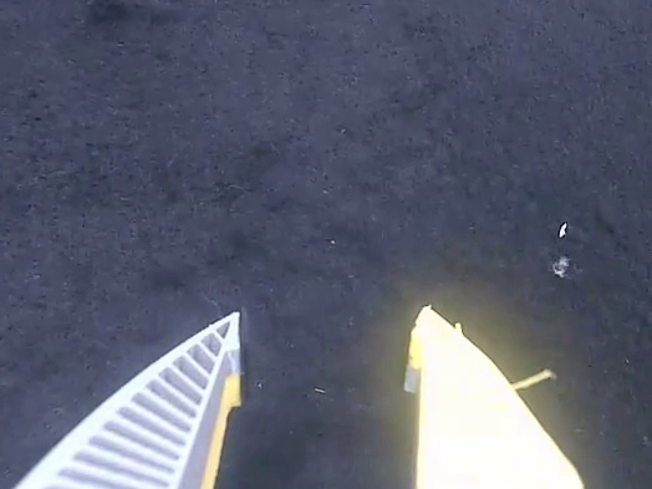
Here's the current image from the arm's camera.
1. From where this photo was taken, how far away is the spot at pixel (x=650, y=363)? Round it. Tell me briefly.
About 23 cm.
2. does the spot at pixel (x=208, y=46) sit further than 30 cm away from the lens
no
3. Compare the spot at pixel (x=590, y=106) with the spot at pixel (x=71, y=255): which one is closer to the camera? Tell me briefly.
The spot at pixel (x=71, y=255), I think.
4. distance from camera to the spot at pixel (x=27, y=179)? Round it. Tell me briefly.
17 cm from the camera.
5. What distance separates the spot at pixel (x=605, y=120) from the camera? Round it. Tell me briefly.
Estimated at 27 cm.
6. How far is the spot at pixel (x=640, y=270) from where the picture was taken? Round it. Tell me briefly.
Roughly 25 cm.
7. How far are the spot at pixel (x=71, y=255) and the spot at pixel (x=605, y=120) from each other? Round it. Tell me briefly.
Around 24 cm.
